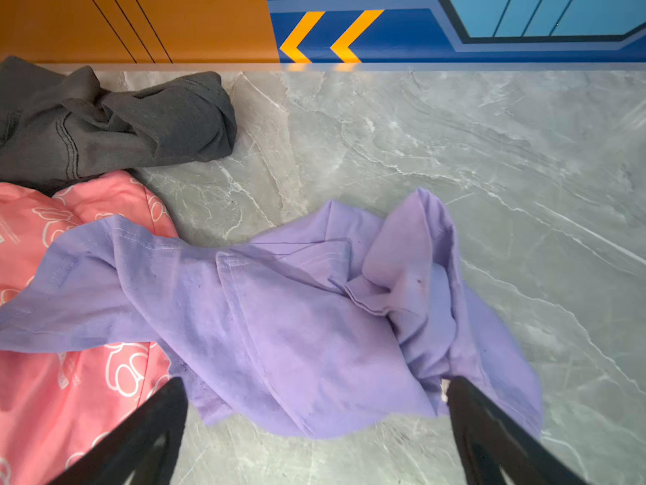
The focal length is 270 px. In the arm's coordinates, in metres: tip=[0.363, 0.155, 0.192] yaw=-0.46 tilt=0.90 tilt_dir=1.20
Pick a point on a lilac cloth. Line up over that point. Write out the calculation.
Lilac cloth: at (313, 327)
Spot straight below the gripper: (332, 376)
Offset right in the picture ≈ -0.015 m
Offset up in the picture ≈ 0.034 m
Picture right, in the arm's axes = (cos(yaw), sin(yaw)) = (cos(-0.46), sin(-0.46)) = (0.896, -0.444)
Picture up, in the arm's axes = (-sin(yaw), cos(yaw)) = (0.444, 0.896)
Move = offset right × picture right + offset up × picture up = -0.015 × (0.896, -0.444) + 0.034 × (0.444, 0.896) = (0.002, 0.037) m
New position = tip + move = (0.363, 0.155) + (0.002, 0.037) = (0.365, 0.192) m
Length of the move = √(0.002² + 0.037²) = 0.037 m
Lined up before moving (within 0.02 m)? 0.037 ≥ 0.02, so no
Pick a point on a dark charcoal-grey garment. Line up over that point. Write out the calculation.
Dark charcoal-grey garment: at (47, 132)
Spot straight below the gripper: (332, 376)
Offset right in the picture ≈ -0.318 m
Offset up in the picture ≈ 0.236 m
Picture right, in the arm's axes = (cos(yaw), sin(yaw)) = (cos(-0.46), sin(-0.46)) = (0.896, -0.444)
Picture up, in the arm's axes = (-sin(yaw), cos(yaw)) = (0.444, 0.896)
Move = offset right × picture right + offset up × picture up = -0.318 × (0.896, -0.444) + 0.236 × (0.444, 0.896) = (-0.180, 0.353) m
New position = tip + move = (0.363, 0.155) + (-0.180, 0.353) = (0.183, 0.508) m
Length of the move = √((-0.180)² + 0.353²) = 0.396 m
Lined up before moving (within 0.02 m)? 0.396 ≥ 0.02, so no
